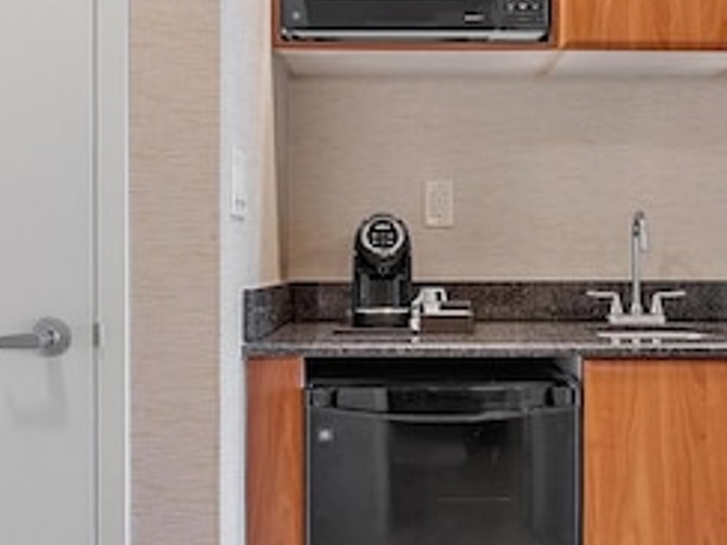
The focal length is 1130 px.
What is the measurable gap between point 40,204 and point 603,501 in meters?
1.17

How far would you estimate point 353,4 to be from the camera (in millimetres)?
2501

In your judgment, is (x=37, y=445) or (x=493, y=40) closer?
(x=37, y=445)

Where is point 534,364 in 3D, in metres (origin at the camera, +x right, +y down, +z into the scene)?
(0.33, 0.18, 2.18)

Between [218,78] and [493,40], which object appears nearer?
[218,78]

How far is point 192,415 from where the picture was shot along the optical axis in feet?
6.17

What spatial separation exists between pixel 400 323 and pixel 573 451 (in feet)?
1.90

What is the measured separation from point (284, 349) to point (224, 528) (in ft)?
1.18

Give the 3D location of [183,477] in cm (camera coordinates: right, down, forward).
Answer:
(-29, 34, 188)

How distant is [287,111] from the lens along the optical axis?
286 centimetres

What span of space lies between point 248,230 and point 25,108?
1.78 ft

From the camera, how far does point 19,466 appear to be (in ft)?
6.16

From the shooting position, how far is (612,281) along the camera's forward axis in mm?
2844

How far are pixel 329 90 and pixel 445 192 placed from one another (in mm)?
390

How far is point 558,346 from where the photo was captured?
216 cm

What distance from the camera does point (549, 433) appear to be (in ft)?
7.04

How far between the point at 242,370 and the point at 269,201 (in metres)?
0.56

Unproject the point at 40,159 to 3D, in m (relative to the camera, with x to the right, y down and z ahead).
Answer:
(-0.52, -0.18, 1.86)

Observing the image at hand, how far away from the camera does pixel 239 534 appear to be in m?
2.13

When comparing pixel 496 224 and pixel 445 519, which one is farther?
pixel 496 224

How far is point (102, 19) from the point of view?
185 cm
